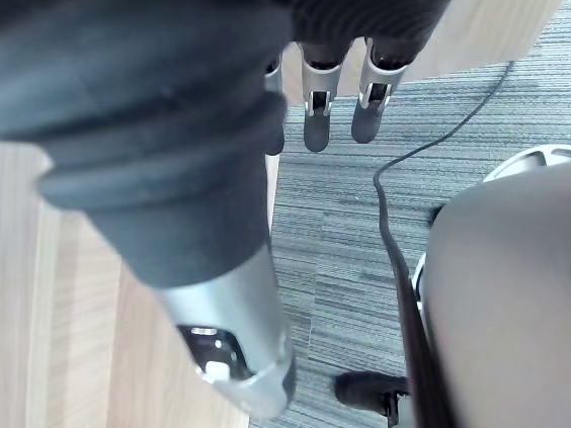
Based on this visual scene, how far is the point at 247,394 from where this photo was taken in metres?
0.07

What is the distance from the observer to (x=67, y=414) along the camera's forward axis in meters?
0.66

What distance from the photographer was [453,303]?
64 mm

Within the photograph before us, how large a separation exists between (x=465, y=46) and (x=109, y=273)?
823 millimetres

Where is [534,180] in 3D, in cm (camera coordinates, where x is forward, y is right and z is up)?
(7.0, 5.6, 0.7)

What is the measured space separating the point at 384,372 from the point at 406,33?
0.66m

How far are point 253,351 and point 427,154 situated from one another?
60.5 centimetres

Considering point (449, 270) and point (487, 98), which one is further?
point (487, 98)

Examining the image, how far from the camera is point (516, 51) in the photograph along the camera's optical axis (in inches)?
18.38

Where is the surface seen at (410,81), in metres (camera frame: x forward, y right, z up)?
(0.595, 0.238, 0.253)

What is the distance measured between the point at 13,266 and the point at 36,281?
30 mm

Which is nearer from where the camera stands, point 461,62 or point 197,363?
point 197,363

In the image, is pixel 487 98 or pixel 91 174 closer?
pixel 91 174

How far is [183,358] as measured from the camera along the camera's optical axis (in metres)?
0.67

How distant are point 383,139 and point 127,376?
79.3 cm

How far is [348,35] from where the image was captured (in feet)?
0.21

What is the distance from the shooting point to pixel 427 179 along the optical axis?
582mm

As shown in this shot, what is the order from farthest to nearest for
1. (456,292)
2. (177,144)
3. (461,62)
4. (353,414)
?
1. (353,414)
2. (461,62)
3. (456,292)
4. (177,144)

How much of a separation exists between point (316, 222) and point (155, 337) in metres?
0.45

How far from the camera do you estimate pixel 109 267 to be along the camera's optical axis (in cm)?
72.2

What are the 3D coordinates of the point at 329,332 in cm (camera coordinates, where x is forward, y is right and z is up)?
(63.9, 9.0, -24.8)

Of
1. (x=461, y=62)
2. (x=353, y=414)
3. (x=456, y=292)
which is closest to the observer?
(x=456, y=292)

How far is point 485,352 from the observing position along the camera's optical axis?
0.176 feet
